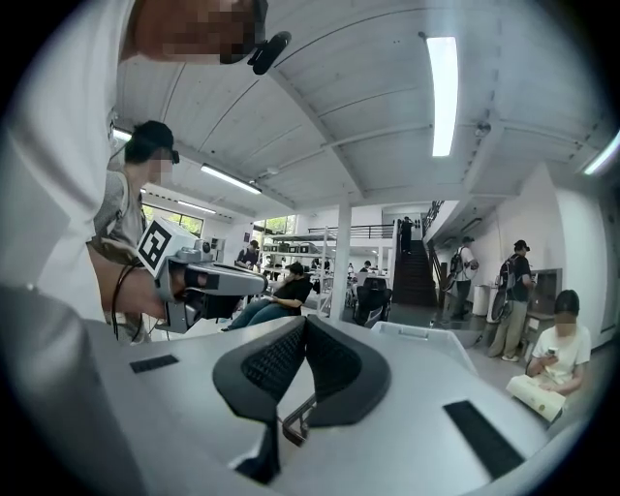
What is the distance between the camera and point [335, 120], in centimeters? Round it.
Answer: From the viewpoint of this photo, point [335, 120] is 140 cm away.
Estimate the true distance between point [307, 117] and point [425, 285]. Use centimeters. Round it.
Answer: Straight-line distance, point [307, 117] to point [425, 285]: 565 cm.
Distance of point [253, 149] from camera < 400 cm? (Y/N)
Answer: Y
